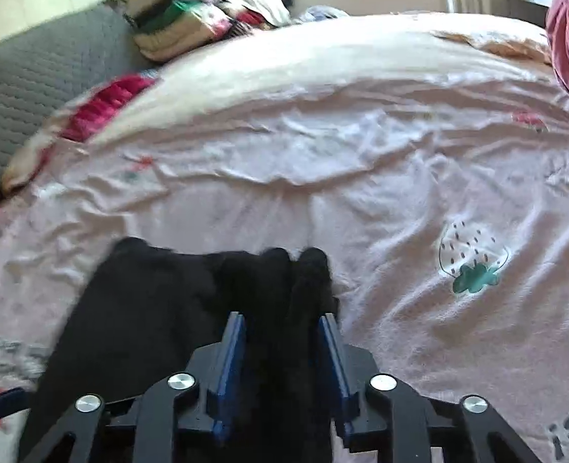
[INFO] more distant of the point at [136, 316] / the point at [416, 224]: The point at [416, 224].
[INFO] point-to-point distance the point at [416, 224]–the point at [130, 404]: 22.0 cm.
[INFO] farther from lens, the point at [130, 404] or the point at [240, 30]: The point at [240, 30].
[INFO] Euclidean distance the point at [308, 81] to the point at [465, 208]: 42.7 cm.
[INFO] the point at [25, 152] vs the point at [308, 81] depth delta: 18.5 cm.
